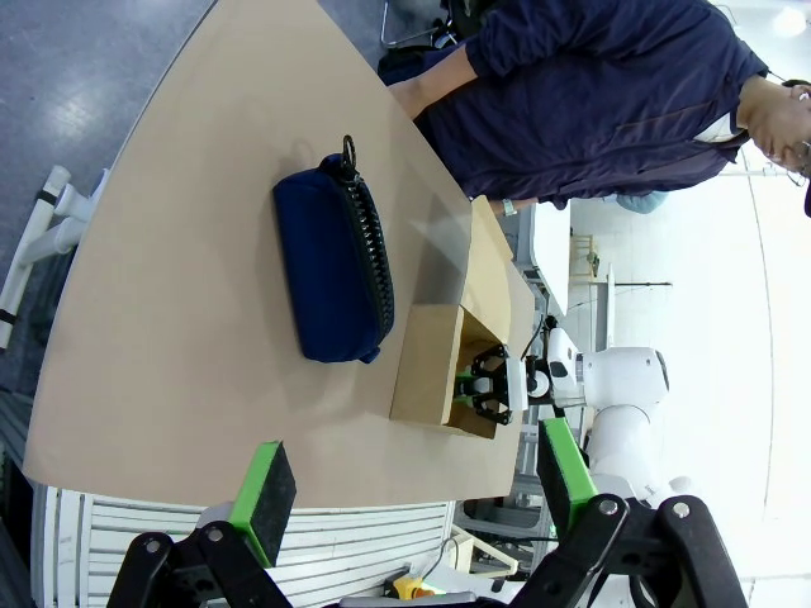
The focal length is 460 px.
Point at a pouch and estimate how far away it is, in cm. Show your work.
Location: (333, 262)
Edge pixels: (317, 167), (354, 360)
Span in pixels = sqrt((354 - 317)^2 + (360 - 167)^2) = 197 px
Physical span: about 20.5 cm
Depth = focal length * physical span / span in pixels = 460 * 20.5 / 197 = 47.9 cm
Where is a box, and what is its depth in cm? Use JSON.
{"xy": [439, 367], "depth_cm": 65.7}
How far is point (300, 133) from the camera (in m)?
0.494
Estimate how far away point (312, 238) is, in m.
0.457
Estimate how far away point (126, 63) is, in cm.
106.3
